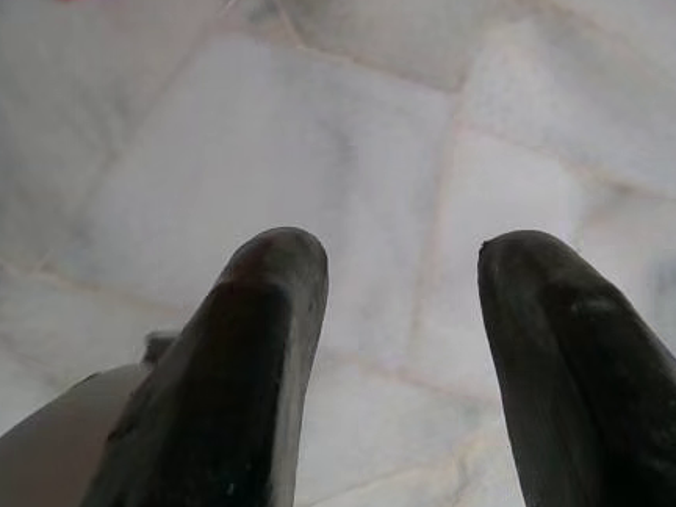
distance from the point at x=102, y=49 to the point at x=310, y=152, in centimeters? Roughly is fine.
Estimated: 24 cm.
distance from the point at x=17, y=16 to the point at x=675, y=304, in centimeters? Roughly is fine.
Estimated: 74 cm.
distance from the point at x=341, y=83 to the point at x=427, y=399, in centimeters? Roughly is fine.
Estimated: 33 cm.
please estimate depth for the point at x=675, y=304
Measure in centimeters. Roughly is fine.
Roughly 66 cm.
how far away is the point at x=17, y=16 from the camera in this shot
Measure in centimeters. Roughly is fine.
Its depth is about 63 cm.
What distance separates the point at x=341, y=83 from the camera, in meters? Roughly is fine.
I'd estimate 0.64 m.
